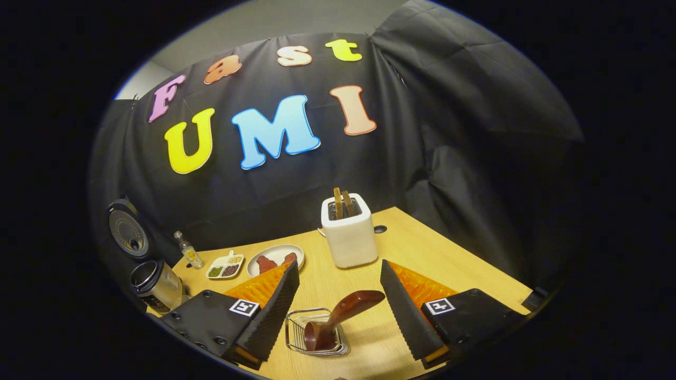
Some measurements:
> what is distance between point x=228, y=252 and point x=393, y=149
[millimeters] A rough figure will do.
926 mm
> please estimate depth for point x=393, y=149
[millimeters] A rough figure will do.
744 mm
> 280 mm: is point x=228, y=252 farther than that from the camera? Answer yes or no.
yes
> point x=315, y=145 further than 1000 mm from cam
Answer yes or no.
no
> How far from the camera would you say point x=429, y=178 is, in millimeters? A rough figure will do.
743 mm
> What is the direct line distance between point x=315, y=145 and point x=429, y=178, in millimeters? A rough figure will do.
560 mm
